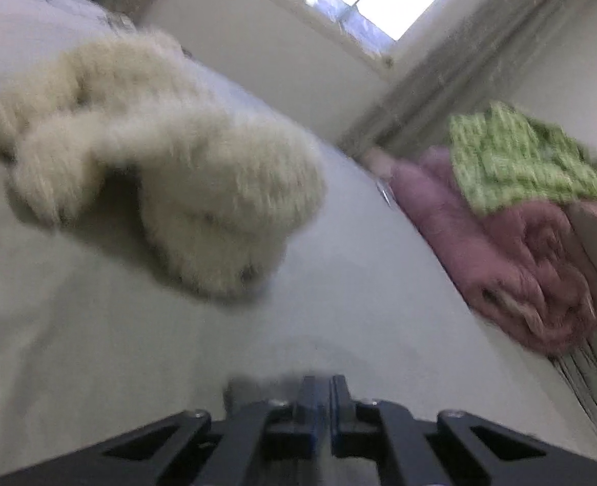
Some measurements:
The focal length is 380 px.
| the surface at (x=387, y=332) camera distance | 372 millimeters. |
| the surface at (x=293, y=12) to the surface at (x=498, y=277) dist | 1775 millimeters. |
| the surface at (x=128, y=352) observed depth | 169 millimeters. |
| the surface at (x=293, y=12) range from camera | 1818 millimeters. |
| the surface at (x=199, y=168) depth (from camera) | 207 millimeters. |
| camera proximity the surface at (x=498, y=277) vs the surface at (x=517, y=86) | The surface at (x=498, y=277). |
